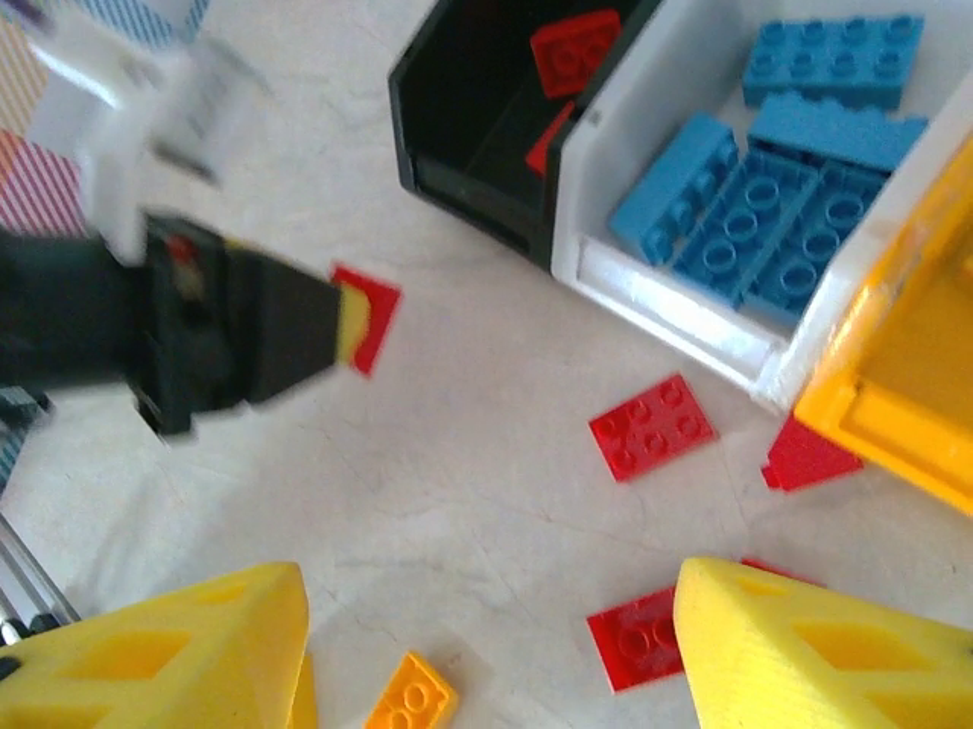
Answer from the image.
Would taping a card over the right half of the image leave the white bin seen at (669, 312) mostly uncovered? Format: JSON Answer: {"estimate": "no"}
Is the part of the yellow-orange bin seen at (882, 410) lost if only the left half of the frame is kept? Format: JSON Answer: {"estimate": "yes"}
